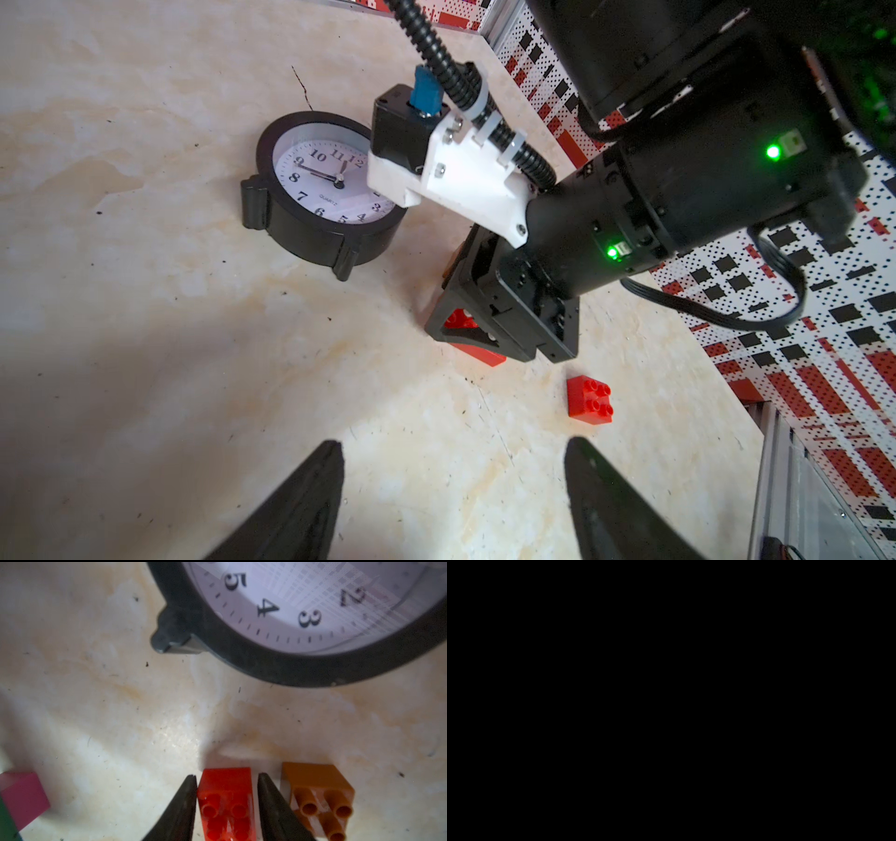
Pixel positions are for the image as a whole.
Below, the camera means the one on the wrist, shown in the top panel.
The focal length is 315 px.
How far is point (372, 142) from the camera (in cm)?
15.6
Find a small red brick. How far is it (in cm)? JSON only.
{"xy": [589, 397], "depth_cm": 27.2}
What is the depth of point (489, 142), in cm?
14.4
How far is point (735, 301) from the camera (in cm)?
46.6
